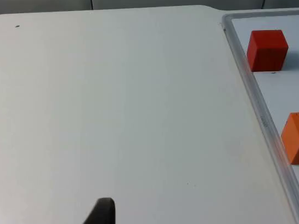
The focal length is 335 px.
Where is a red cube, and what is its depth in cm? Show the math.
Location: (266, 49)
Edge pixels: (246, 51), (287, 51)
Apparent size = 287 - 246 = 41 px
True size ≈ 6.6 cm
Distance = focal length · true size / apparent size = 335 · 6.6 / 41 = 53.9 cm
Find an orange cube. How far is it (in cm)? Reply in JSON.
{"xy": [295, 138], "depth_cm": 42.9}
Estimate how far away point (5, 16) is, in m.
0.743
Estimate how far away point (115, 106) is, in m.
0.545
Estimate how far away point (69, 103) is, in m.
0.554
